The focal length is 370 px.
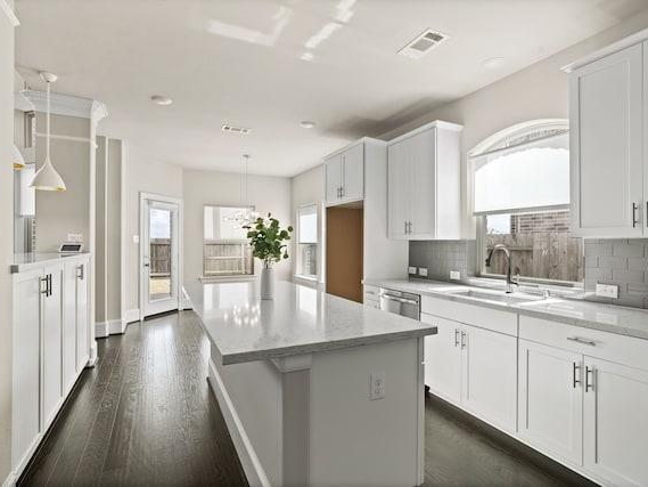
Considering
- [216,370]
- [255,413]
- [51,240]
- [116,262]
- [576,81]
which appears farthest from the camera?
[116,262]

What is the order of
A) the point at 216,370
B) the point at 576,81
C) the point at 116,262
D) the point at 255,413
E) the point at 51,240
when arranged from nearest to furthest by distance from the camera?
1. the point at 255,413
2. the point at 576,81
3. the point at 216,370
4. the point at 51,240
5. the point at 116,262

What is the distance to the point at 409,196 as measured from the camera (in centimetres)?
388

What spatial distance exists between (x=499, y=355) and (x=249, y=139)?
4243 mm

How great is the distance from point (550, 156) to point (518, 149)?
303 millimetres

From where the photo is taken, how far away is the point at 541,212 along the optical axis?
304 cm

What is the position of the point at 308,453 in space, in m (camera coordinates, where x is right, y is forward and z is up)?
(-0.07, 1.57, -0.89)

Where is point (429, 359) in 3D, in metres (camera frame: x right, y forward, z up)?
(0.91, 3.16, -1.00)

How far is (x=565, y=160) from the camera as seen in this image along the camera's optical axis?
9.12 feet

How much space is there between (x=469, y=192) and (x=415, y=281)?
3.64ft

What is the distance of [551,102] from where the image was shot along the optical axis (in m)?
2.82

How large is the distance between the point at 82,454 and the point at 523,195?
374 centimetres

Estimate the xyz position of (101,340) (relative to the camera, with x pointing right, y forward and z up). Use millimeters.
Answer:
(-3006, 5057, -1311)

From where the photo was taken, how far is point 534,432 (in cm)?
227

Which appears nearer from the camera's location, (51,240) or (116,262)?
(51,240)

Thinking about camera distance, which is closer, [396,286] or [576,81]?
[576,81]

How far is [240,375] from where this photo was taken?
7.51ft

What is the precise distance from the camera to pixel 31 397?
2.24 m

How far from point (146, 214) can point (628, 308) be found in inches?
254

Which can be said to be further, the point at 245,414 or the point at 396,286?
the point at 396,286

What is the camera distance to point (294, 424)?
153 cm

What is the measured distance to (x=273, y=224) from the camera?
241 centimetres

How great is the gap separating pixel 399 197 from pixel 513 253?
4.26ft
